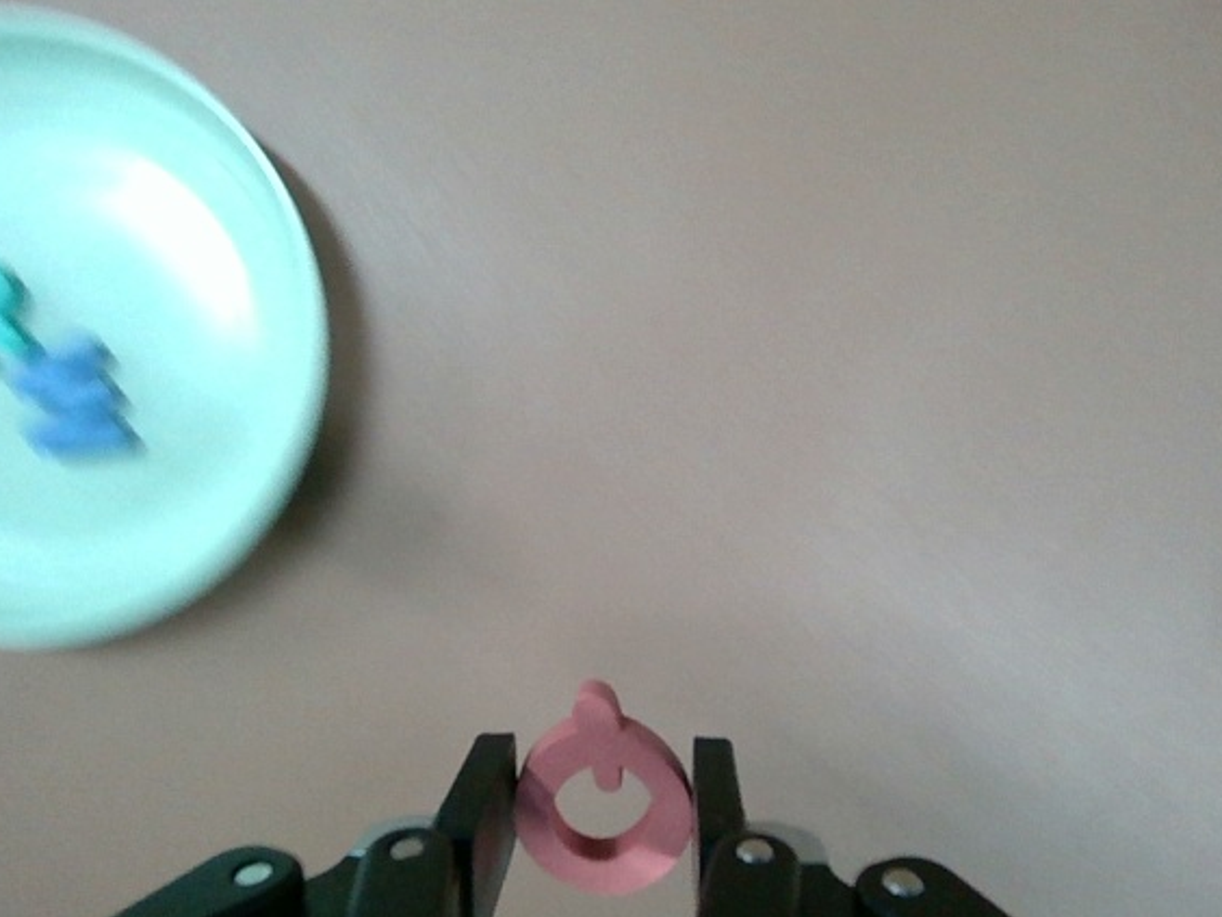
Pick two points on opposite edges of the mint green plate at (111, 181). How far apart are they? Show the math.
Actual span ≈ 18.5 cm
Opposite edges: (140, 46), (140, 625)
Apparent span = 625 − 46 = 579 px
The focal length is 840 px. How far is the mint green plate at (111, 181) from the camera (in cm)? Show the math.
Distance from the camera = focal length × actual span / apparent span = 840 × 18.5 / 579 = 26.8 cm
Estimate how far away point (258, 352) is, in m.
0.287
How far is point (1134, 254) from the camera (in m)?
0.306
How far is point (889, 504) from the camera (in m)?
0.305
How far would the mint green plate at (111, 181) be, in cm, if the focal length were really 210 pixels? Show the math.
Distance from the camera = focal length × actual span / apparent span = 210 × 18.5 / 579 = 6.7 cm
